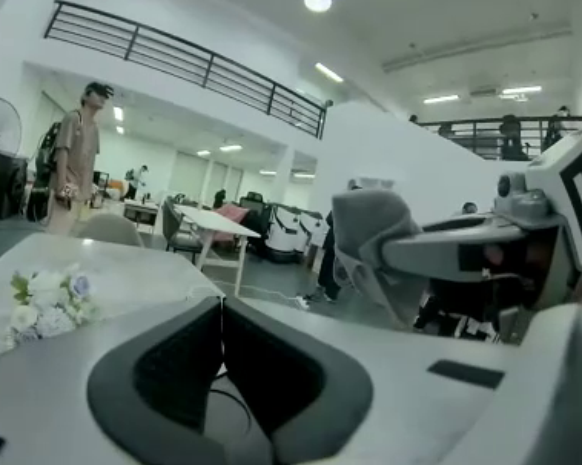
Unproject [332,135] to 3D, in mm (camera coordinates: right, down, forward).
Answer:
(933, -1960, 4683)

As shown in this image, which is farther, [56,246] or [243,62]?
[243,62]

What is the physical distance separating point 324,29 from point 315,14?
470 mm

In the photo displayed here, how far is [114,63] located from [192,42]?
55.04 inches

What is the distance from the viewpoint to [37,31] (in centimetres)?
116.9

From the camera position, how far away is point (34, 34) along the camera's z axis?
114.8 cm

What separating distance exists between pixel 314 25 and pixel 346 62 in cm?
121.4

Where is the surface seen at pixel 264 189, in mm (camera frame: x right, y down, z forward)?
(-607, -1031, 5577)

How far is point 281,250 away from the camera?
12.987 feet

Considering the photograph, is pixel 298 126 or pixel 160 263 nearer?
pixel 160 263

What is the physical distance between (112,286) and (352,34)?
20.002 ft

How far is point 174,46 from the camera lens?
2.597 m

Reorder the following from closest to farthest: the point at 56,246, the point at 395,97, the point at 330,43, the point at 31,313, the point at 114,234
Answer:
1. the point at 31,313
2. the point at 56,246
3. the point at 114,234
4. the point at 330,43
5. the point at 395,97

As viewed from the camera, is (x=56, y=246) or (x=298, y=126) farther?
(x=298, y=126)

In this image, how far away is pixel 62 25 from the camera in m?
1.429

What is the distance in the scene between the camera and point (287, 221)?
396.7cm

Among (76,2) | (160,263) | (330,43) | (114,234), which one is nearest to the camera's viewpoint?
(160,263)

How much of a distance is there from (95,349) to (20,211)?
338.1 cm

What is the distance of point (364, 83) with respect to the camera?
521.6 cm

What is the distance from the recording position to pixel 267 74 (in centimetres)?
389.9

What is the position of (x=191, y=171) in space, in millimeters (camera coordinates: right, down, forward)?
(-2321, -1426, 4992)

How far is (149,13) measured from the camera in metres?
2.210

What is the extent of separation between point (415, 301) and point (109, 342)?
1.470 feet
